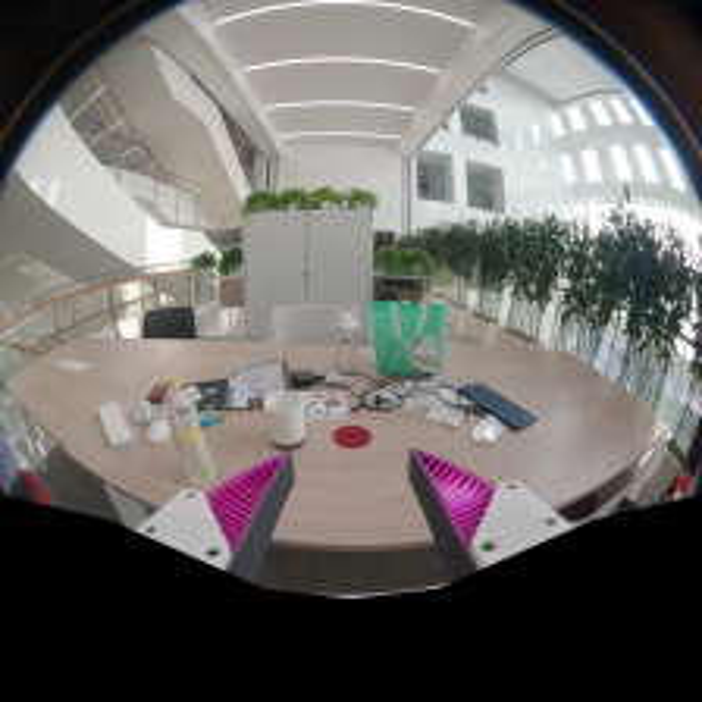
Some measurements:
At which pixel can you see the white cup, and how far away, in m? Answer 'absent' if you can't see it.
(x=289, y=415), 0.5m

From the camera's point of view, which is nearer: the large oval wooden table at (x=377, y=471) or the point at (x=340, y=177)? Answer 'absent' if you can't see it.
large oval wooden table at (x=377, y=471)

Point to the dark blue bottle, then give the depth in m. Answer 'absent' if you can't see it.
absent

How much farther into the scene does the point at (x=271, y=180) lie than the white cabinet at (x=308, y=252) (m)? Roughly is fine. Answer 'absent' if you can't see it.
4.4

